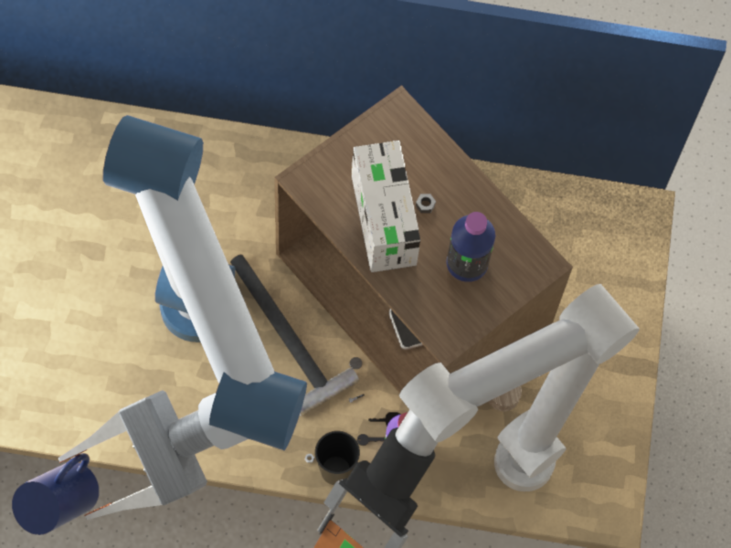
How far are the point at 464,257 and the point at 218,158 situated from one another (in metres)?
0.629

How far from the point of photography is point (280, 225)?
285.3cm

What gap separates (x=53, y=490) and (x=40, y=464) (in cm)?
115.9

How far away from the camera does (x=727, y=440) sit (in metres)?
3.590

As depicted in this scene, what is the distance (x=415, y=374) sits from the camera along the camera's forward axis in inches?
113.53

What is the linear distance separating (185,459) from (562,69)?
3.251ft

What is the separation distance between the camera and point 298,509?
350.1 centimetres

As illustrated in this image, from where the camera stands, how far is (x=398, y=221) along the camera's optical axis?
2579mm

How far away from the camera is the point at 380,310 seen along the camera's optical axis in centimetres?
292.5

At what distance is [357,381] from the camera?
2.868m

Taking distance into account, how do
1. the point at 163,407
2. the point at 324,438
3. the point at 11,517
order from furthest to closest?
the point at 11,517 → the point at 324,438 → the point at 163,407

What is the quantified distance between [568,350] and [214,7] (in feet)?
3.088

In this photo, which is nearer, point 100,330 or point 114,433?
point 114,433

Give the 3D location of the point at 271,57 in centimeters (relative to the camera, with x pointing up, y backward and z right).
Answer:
(36.9, -304.0, -15.9)

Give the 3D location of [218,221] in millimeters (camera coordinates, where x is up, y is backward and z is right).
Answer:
(88, -2987, -245)

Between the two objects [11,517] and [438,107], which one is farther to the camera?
[11,517]

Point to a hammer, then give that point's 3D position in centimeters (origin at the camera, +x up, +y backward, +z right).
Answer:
[293, 342], at (-11.0, -287.9, -11.6)

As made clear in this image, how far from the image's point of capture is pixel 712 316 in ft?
12.127

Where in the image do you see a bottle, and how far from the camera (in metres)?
[471,247], 2.551 metres
